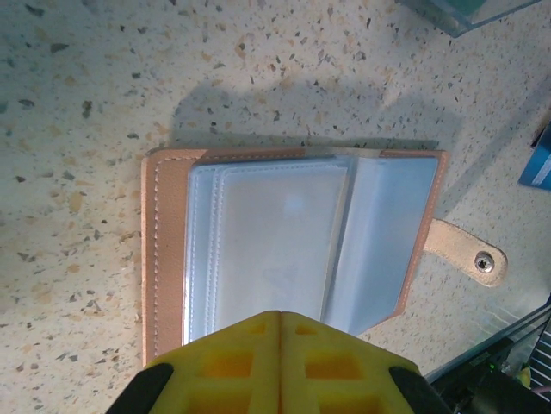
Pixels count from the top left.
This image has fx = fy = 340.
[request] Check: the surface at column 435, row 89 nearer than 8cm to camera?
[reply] No.
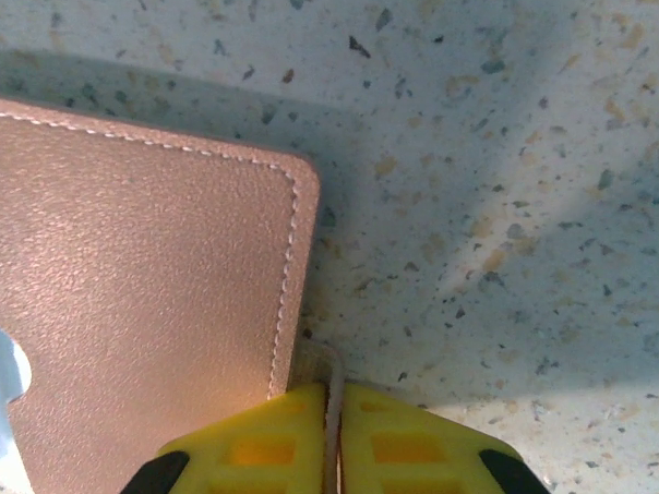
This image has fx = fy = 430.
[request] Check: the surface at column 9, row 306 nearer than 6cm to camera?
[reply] No.
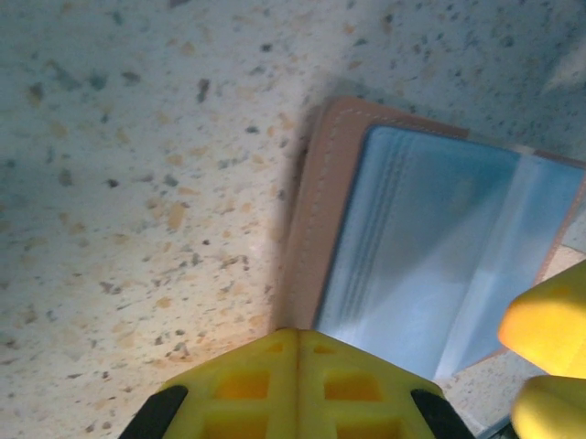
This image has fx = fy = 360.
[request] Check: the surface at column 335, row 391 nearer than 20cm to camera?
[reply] Yes.
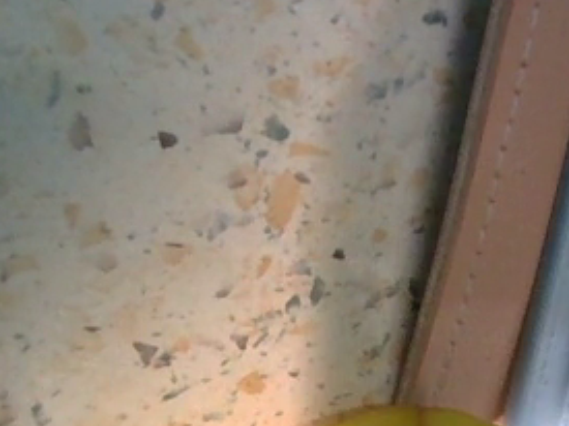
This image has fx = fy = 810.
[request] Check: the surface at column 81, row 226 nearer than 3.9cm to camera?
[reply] No.
